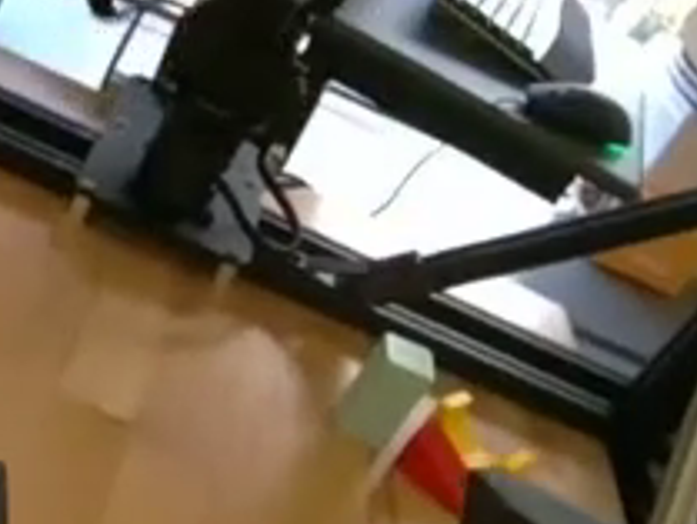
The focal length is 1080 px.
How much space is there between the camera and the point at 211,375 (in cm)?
65.2

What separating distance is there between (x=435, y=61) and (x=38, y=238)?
574 millimetres

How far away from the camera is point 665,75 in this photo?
3.80 m

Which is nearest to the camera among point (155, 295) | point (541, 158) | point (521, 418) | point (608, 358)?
point (155, 295)

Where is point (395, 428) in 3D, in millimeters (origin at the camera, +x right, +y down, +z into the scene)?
(25, 101, 665)

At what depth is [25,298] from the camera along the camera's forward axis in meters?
0.62

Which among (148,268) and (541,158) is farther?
(541,158)

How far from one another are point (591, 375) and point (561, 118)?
386 millimetres

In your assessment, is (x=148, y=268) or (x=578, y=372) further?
(x=578, y=372)

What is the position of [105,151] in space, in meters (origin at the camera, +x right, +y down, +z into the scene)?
(-0.171, -0.077, 0.742)

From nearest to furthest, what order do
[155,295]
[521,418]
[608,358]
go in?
[155,295] → [521,418] → [608,358]

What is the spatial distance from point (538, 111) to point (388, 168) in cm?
16.6

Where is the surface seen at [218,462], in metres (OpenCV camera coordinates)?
(-0.073, 0.111, 0.591)

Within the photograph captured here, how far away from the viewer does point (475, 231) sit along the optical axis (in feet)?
2.69

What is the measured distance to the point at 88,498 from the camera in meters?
0.52

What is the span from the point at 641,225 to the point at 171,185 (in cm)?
30.3

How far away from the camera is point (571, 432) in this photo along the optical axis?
2.688ft

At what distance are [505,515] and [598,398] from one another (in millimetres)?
767

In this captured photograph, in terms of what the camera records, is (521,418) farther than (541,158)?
No

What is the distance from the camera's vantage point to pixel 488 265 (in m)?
0.77

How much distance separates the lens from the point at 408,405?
65.7 centimetres

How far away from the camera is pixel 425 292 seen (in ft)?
2.55

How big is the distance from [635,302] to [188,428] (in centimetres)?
286.0
